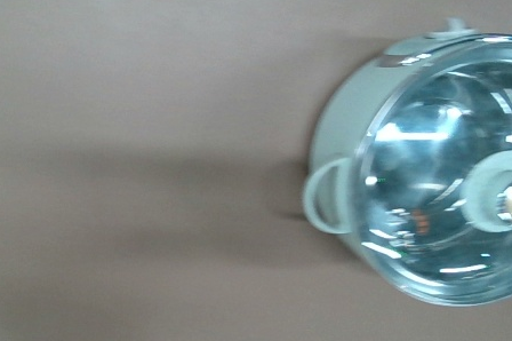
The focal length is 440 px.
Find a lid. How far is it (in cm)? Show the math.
Position in the image: (490, 247)
Edge pixels: (453, 48), (453, 303)
Size in the image = 303 - 48 = 255 px
Actual size ≈ 23.1 cm
Distance = focal length · actual size / size in the image = 440 · 23.1 / 255 = 39.9 cm
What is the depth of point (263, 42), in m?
0.48
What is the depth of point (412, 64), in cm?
38.3
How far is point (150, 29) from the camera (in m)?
0.47
